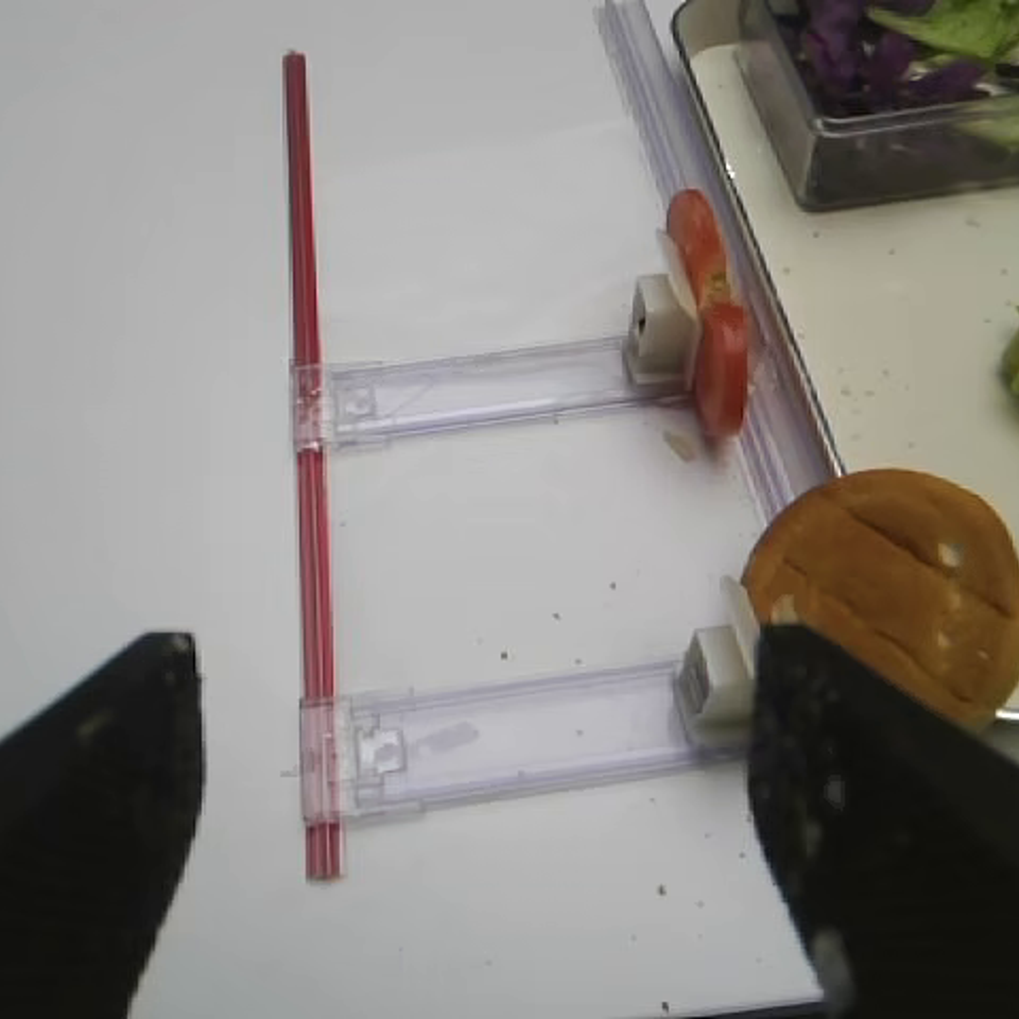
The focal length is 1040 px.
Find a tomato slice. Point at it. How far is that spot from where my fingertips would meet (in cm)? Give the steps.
Where the fingertips would meet: at (477, 700), depth ~ 12.1 cm
Tomato slice: at (724, 349), depth ~ 34.5 cm
Forward = object depth - fingertip depth = 34.5 - 12.1 = 22.4 cm
Right of the fingertips ~ 8.4 cm
Down from the fingertips ~ -6.5 cm
Total distance = sqrt(forward**2 + right**2 + down**2) = sqrt(22.4**2 + 8.4**2 + (-6.5)**2) = 24.8 cm
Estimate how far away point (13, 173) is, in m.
0.49
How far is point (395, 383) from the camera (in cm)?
41.3
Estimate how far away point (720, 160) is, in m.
0.46
